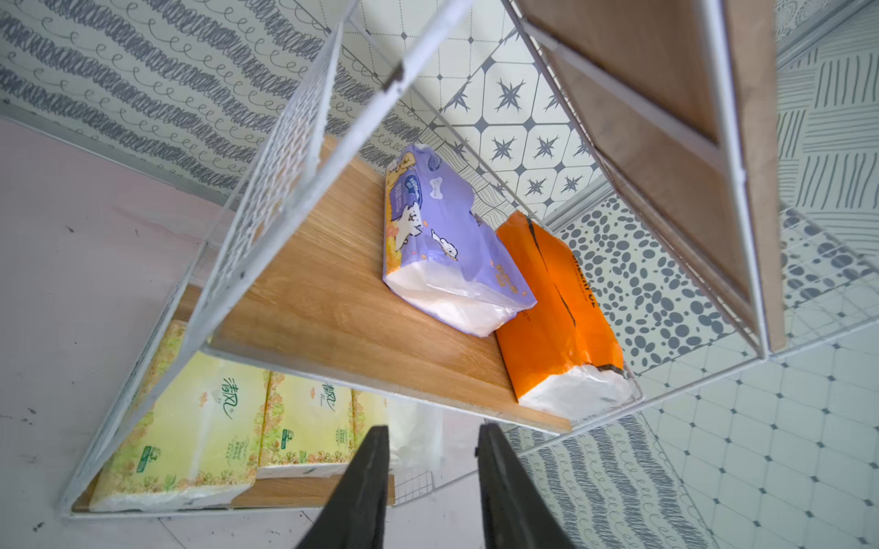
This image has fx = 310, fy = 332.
Is the gripper located right or left of the bright orange pack at pixel [560, 346] in the camera view?
(a) left (b) right
a
Is the purple pack located more than 0.9 inches to one side of the gripper's pointing line?
(a) No (b) Yes
a
